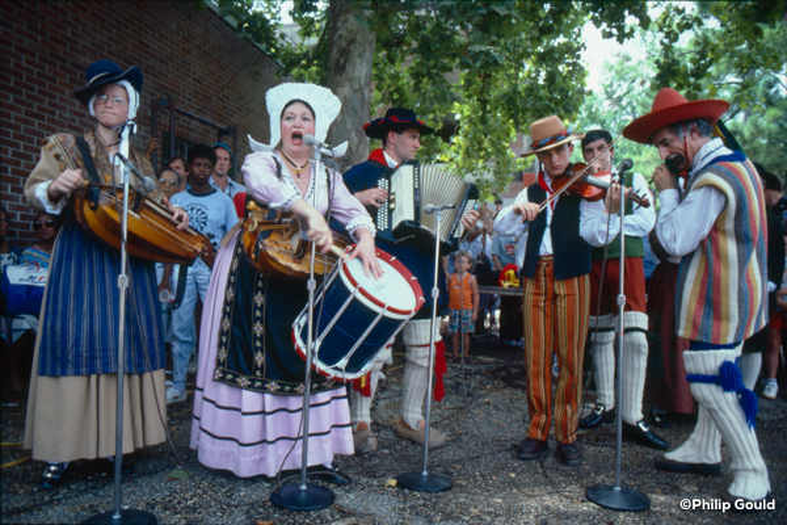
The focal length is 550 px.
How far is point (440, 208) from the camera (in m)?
3.20
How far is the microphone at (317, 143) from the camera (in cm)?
267.6
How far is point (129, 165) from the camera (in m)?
2.50
